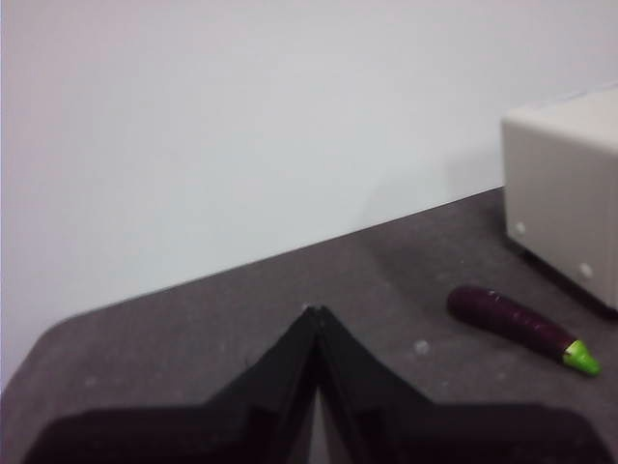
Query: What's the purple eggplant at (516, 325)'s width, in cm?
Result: 3.8 cm
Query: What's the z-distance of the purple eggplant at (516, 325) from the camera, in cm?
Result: 45.3 cm
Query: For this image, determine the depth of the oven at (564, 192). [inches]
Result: 18.2 in
